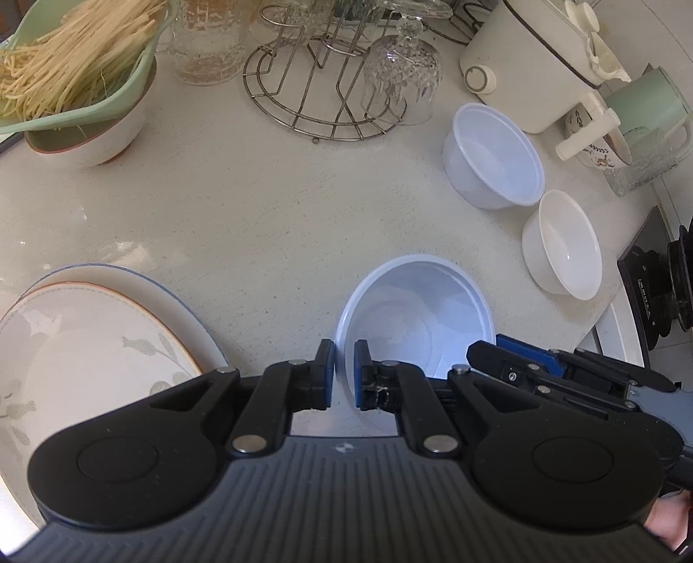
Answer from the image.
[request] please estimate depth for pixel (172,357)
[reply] It's 155 millimeters away.
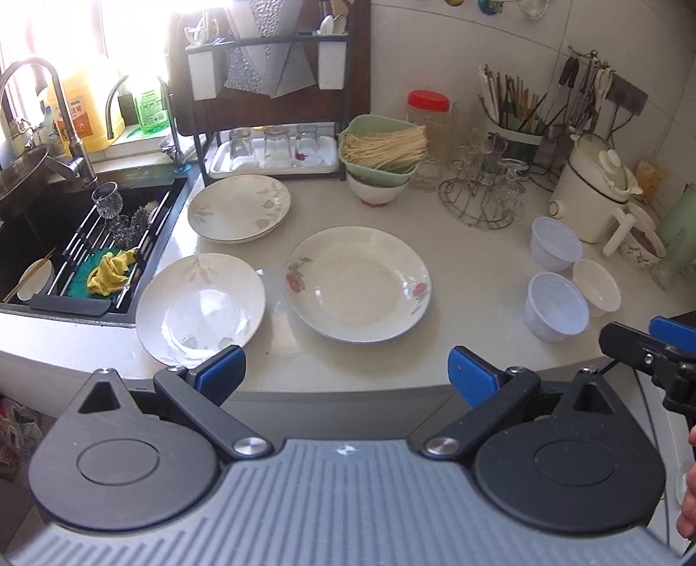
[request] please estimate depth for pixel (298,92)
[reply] It's 563 millimeters away.
